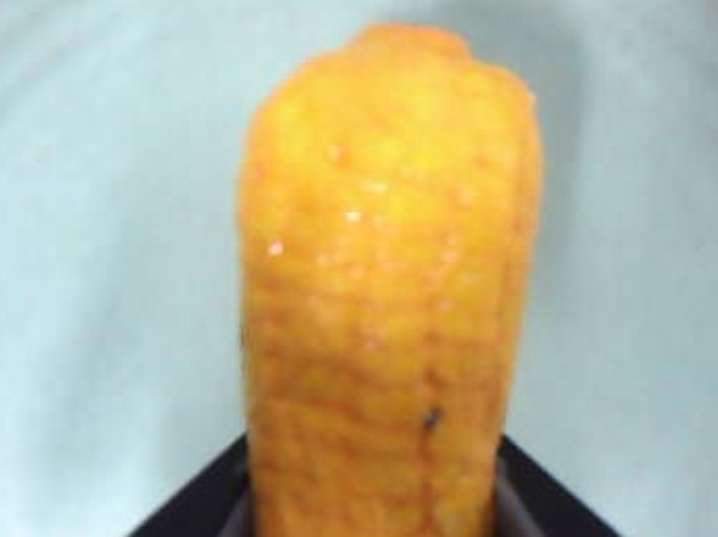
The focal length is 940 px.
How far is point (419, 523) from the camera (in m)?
0.103
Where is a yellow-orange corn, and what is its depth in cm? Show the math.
Position in the image: (390, 175)
Opposite edges: (248, 401), (504, 401)
Size in the image = 504 - 248 = 256 px
Physical size: about 2.9 cm
Distance = focal length * physical size / size in the image = 940 * 2.9 / 256 = 10.6 cm
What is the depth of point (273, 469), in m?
0.106
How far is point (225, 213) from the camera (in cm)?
15.0
